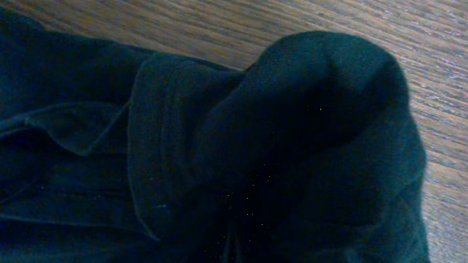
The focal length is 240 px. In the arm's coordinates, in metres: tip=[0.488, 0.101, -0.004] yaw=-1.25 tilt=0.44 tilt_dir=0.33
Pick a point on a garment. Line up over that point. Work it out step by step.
Garment: at (166, 147)
Spot straight below the gripper: (231, 216)
Offset right in the picture ≈ -0.025 m
Offset up in the picture ≈ 0.029 m
Picture right, in the arm's axes = (cos(yaw), sin(yaw)) = (cos(-1.25), sin(-1.25)) = (0.315, -0.949)
Picture up, in the arm's axes = (-sin(yaw), cos(yaw)) = (0.949, 0.315)
Move = offset right × picture right + offset up × picture up = -0.025 × (0.315, -0.949) + 0.029 × (0.949, 0.315) = (0.020, 0.033) m
Goal = tip + move = (0.488, 0.101) + (0.020, 0.033) = (0.508, 0.134) m
Length of the move = √(0.020² + 0.033²) = 0.039 m
Lined up before the move (within 0.02 m)? 0.039 ≥ 0.02, so no
